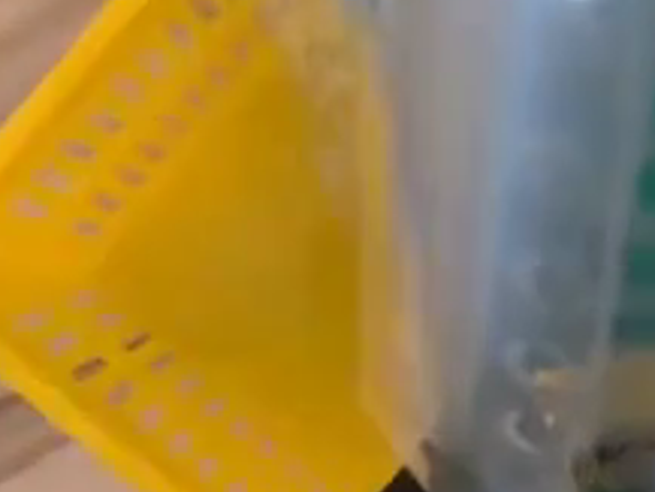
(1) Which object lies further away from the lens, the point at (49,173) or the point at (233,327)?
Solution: point at (233,327)
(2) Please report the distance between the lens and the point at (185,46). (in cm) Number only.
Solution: 18.3
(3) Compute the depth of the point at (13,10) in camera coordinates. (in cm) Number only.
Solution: 23.1
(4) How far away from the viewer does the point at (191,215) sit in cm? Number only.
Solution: 20.9
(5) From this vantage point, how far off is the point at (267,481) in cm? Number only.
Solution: 19.3
